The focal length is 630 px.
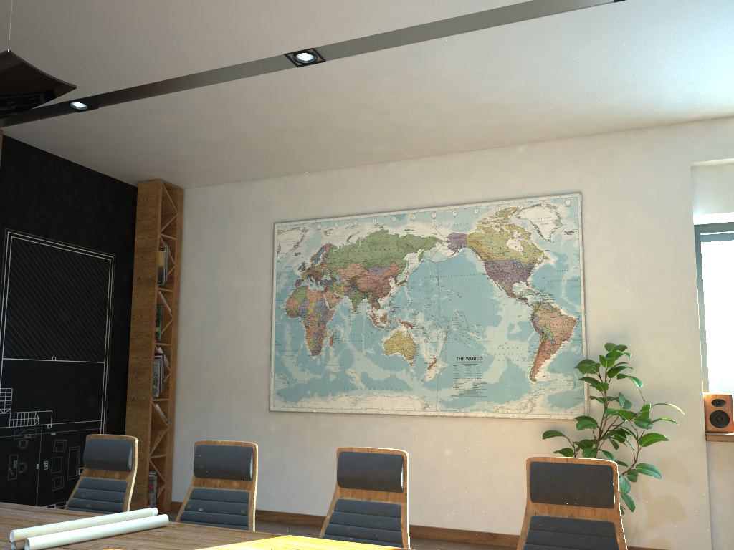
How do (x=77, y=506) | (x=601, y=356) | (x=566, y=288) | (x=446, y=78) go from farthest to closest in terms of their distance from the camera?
(x=566, y=288) → (x=601, y=356) → (x=446, y=78) → (x=77, y=506)

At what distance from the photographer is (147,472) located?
267 inches

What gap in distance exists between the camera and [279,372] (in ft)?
22.3

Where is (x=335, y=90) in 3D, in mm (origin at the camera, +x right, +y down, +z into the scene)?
(-249, -1672, 4962)

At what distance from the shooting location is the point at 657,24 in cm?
402

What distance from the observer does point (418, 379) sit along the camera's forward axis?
6179mm

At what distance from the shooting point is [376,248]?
256 inches

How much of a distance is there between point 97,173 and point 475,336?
444 cm

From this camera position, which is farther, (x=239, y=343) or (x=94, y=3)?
(x=239, y=343)

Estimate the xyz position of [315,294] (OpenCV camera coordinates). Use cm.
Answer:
(-55, -10, 672)

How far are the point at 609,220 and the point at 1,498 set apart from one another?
6028mm

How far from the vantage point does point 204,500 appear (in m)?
3.49

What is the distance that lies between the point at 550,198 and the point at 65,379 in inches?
201

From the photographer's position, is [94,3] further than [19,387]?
No

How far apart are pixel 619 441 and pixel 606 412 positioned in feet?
1.27

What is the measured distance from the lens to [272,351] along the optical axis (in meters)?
6.85

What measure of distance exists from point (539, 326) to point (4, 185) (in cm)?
511

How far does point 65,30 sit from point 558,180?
418cm

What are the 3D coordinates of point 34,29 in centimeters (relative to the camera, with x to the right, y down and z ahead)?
(-216, -179, 412)

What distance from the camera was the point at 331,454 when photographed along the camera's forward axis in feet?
21.2

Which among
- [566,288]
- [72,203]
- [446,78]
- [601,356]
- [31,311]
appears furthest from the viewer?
[72,203]

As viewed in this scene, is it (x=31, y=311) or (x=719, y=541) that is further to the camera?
(x=31, y=311)

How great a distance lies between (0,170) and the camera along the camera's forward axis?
5.87 m
